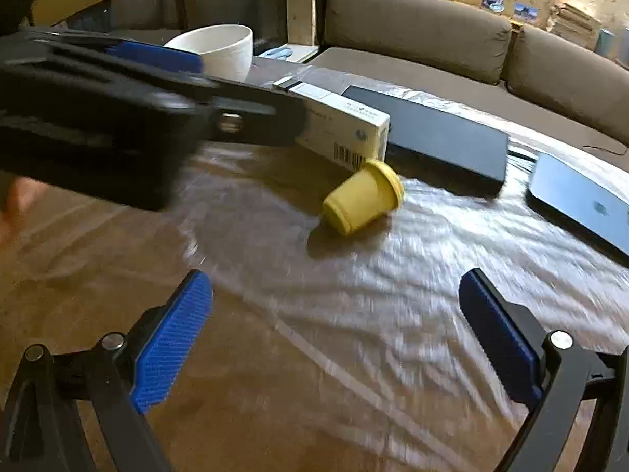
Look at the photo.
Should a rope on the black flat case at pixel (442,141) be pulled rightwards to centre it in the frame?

no

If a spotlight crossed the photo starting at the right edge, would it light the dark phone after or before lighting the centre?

before

